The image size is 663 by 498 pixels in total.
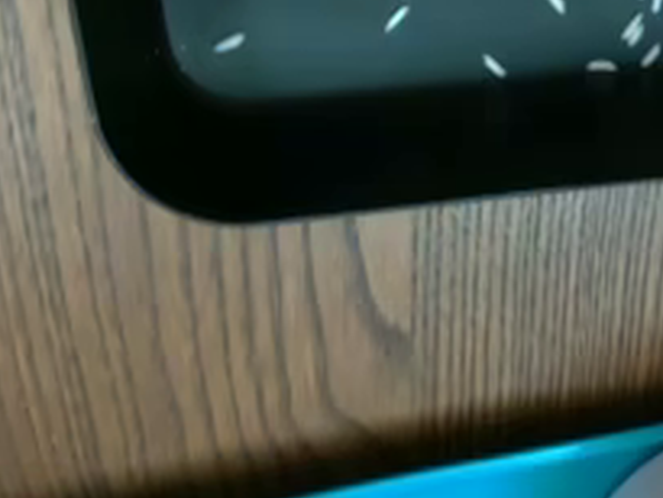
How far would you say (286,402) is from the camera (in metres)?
0.272

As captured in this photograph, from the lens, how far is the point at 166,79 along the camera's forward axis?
22.2 cm

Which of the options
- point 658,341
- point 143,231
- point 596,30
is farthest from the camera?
point 658,341

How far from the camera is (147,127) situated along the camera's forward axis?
209 mm

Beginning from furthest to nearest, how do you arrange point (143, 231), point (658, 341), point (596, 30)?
point (658, 341)
point (143, 231)
point (596, 30)

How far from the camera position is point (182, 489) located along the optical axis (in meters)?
0.283

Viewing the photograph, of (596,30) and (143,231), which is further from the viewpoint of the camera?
(143,231)

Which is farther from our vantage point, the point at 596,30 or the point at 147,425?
the point at 147,425

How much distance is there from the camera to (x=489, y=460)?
0.268 metres

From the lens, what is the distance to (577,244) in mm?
256

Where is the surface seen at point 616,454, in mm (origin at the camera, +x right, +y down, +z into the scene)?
(78, 56, 280)

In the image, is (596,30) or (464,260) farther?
(464,260)

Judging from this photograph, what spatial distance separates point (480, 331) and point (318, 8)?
94mm

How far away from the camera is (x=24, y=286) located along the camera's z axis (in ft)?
0.826

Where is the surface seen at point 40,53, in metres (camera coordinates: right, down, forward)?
(-0.059, -0.041, 0.226)

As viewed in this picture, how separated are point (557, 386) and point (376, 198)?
10.0 centimetres

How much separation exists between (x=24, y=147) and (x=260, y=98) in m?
0.051

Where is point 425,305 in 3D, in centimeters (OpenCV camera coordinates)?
(2.4, 1.4, 26.1)

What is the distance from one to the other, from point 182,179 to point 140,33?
3.0 cm

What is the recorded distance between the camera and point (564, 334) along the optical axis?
269 millimetres

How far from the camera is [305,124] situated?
23.0 cm

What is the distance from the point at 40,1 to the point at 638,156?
0.126 meters
